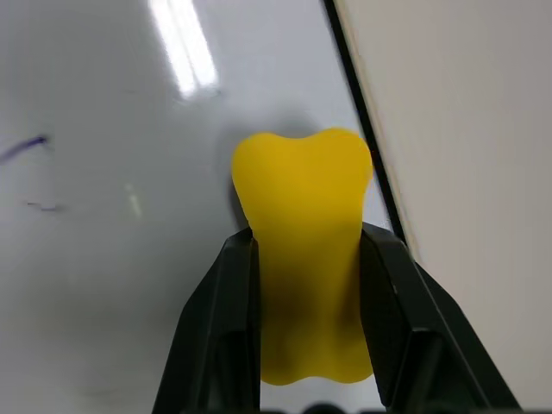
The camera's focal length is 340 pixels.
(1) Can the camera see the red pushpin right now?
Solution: No
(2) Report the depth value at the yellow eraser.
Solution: Roughly 3.3 inches from the viewpoint.
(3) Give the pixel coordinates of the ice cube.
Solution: I don't see an ice cube.
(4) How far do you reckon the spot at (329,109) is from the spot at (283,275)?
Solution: My estimate is 2.2 inches.
